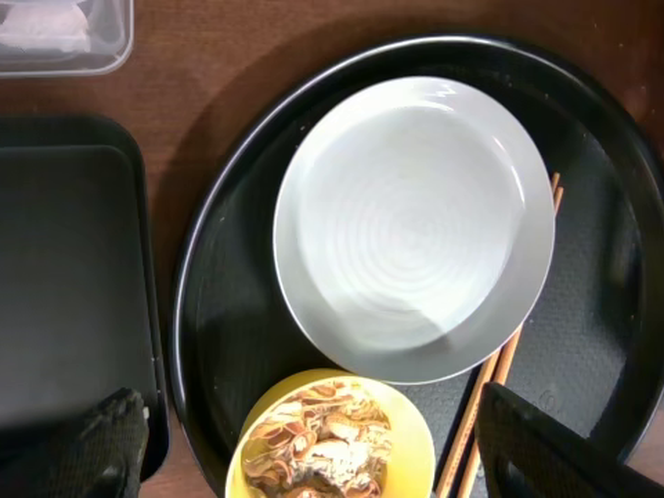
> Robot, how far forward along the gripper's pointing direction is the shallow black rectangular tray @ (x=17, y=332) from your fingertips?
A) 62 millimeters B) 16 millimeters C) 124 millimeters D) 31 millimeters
C
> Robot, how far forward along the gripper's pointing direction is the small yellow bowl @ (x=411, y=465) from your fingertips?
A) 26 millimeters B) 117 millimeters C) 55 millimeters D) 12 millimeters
B
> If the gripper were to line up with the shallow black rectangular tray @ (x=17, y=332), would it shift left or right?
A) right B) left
B
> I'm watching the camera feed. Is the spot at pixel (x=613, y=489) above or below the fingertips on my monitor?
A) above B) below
B
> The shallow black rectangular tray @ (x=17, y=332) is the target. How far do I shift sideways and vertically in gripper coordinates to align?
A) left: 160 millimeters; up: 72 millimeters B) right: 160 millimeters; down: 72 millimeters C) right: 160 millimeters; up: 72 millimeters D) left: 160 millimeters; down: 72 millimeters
D
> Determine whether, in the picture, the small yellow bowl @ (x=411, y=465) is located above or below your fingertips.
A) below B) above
A
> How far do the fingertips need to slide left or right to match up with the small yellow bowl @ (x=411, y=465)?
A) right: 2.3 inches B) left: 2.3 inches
A
